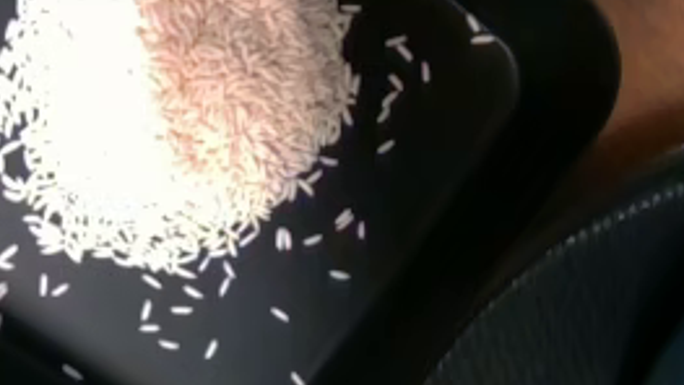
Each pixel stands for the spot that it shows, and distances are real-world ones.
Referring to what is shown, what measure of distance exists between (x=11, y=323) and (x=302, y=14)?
0.419 feet

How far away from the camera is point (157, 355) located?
25.4 cm

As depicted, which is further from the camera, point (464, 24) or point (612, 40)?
point (464, 24)

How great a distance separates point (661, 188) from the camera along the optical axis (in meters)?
0.292

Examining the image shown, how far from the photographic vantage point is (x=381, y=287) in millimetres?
271

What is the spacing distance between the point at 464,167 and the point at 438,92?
25 mm

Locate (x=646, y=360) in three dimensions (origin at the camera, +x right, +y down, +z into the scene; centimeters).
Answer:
(10.2, 5.8, 29.9)

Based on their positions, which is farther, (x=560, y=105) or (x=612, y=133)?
(x=612, y=133)

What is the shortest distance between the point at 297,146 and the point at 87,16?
73 millimetres

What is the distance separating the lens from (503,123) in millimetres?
276

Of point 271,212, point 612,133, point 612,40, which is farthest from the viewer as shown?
point 612,133

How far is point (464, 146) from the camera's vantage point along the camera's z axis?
275 mm

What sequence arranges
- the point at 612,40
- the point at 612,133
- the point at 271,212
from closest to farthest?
the point at 612,40 → the point at 271,212 → the point at 612,133

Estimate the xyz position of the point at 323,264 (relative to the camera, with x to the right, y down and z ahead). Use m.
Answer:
(-0.006, 0.023, 0.266)

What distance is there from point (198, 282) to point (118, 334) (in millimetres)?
29

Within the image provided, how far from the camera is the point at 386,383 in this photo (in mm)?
255

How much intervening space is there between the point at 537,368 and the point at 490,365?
0.017 m

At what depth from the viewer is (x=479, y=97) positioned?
0.275 metres

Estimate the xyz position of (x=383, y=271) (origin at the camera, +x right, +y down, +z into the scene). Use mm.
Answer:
(12, 25, 271)

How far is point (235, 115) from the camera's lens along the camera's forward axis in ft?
0.835

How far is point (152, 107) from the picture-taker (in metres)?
0.248

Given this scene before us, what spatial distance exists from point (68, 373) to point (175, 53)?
0.102 m
